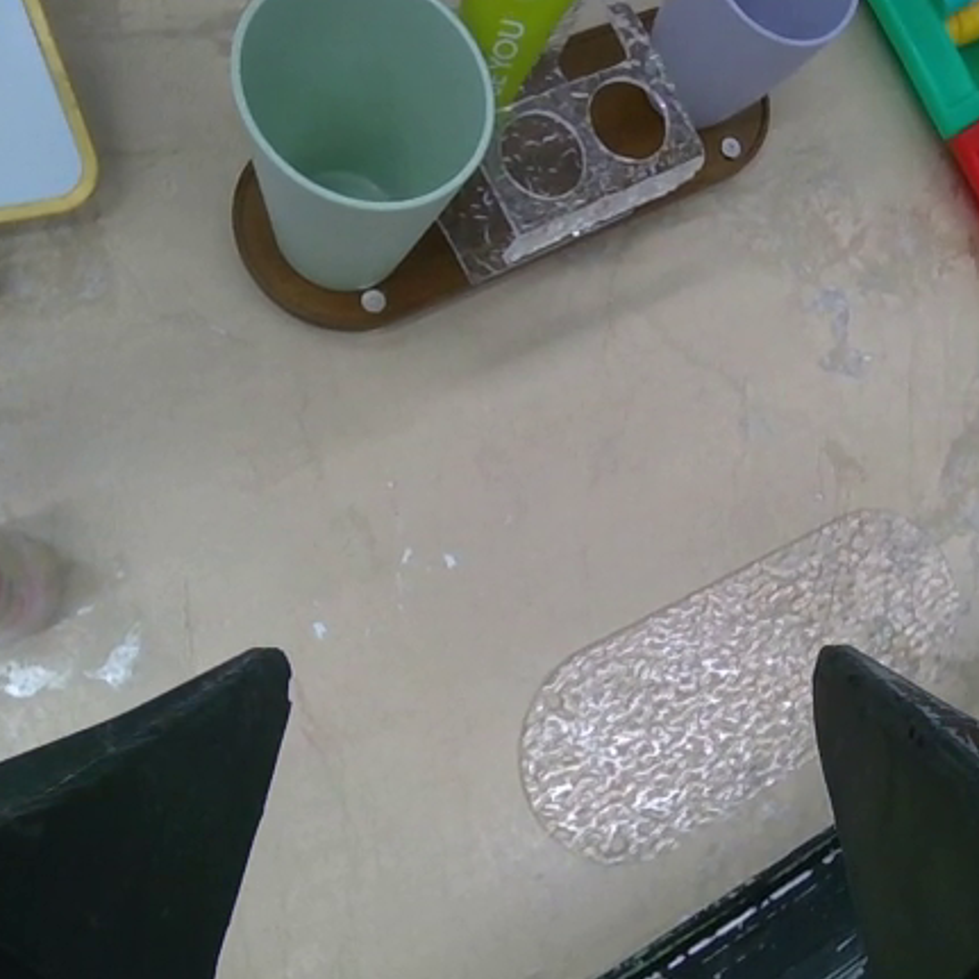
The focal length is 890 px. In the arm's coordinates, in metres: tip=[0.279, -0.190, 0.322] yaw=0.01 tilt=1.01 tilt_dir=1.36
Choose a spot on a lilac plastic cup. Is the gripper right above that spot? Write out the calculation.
Lilac plastic cup: at (734, 32)
Spot straight below the gripper: (371, 649)
Error right in the image ≈ 0.135 m
Error up in the image ≈ 0.274 m
Image right, in the arm's axes = (cos(yaw), sin(yaw)) = (cos(0.01), sin(0.01)) = (1.000, 0.010)
Image up, in the arm's axes = (-sin(yaw), cos(yaw)) = (-0.010, 1.000)
Move = error right × image right + error up × image up = 0.135 × (1.000, 0.010) + 0.274 × (-0.010, 1.000) = (0.132, 0.275) m
Target = tip + move = (0.279, -0.190) + (0.132, 0.275) = (0.411, 0.085) m
Length of the move = √(0.132² + 0.275²) = 0.305 m
Lined up (within 0.02 m)? 0.305 ≥ 0.02, so no
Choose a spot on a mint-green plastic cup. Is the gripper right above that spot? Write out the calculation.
Mint-green plastic cup: at (362, 80)
Spot straight below the gripper: (371, 649)
Error right in the image ≈ -0.023 m
Error up in the image ≈ 0.227 m
Image right, in the arm's axes = (cos(yaw), sin(yaw)) = (cos(0.01), sin(0.01)) = (1.000, 0.010)
Image up, in the arm's axes = (-sin(yaw), cos(yaw)) = (-0.010, 1.000)
Move = error right × image right + error up × image up = -0.023 × (1.000, 0.010) + 0.227 × (-0.010, 1.000) = (-0.025, 0.227) m
Target = tip + move = (0.279, -0.190) + (-0.025, 0.227) = (0.254, 0.037) m
Length of the move = √((-0.025)² + 0.227²) = 0.228 m
Lined up (within 0.02 m)? 0.228 ≥ 0.02, so no
